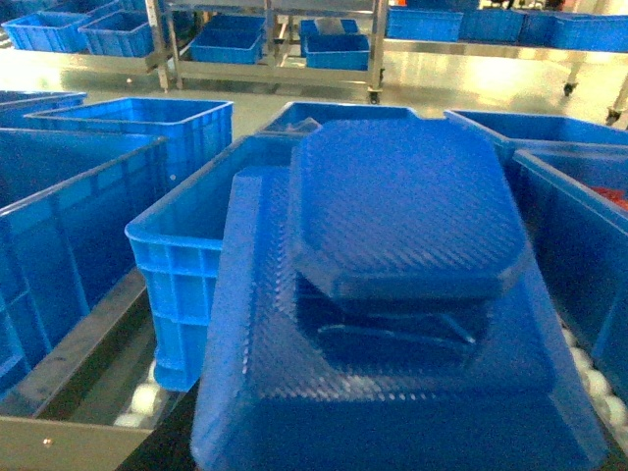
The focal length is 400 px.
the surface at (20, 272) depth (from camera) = 14 inches
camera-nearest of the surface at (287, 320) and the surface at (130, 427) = the surface at (287, 320)
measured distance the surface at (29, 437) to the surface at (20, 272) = 6 inches
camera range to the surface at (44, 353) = 15 inches
